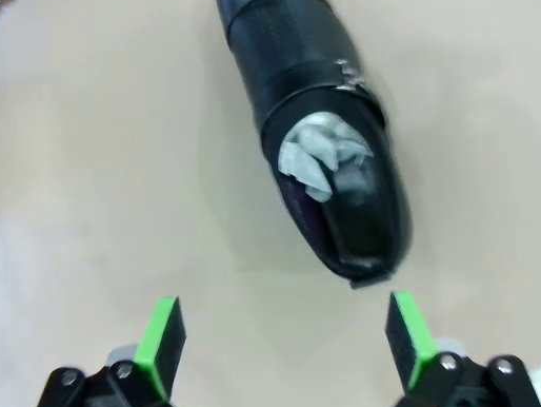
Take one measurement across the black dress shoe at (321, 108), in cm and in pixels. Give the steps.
Actual size: about 7.3 cm
Opposite edges: (258, 129), (372, 92)
Size in pixels = sqrt((372 - 258)^2 + (129 - 92)^2) = 120 px
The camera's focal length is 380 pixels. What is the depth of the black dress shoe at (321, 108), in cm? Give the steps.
Distance = focal length * actual size / size in pixels = 380 * 7.3 / 120 = 23.1 cm
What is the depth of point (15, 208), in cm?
39.5
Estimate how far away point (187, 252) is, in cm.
34.7
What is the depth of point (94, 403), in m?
0.084
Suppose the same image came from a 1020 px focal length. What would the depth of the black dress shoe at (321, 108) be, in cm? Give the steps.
Distance = focal length * actual size / size in pixels = 1020 * 7.3 / 120 = 62.0 cm
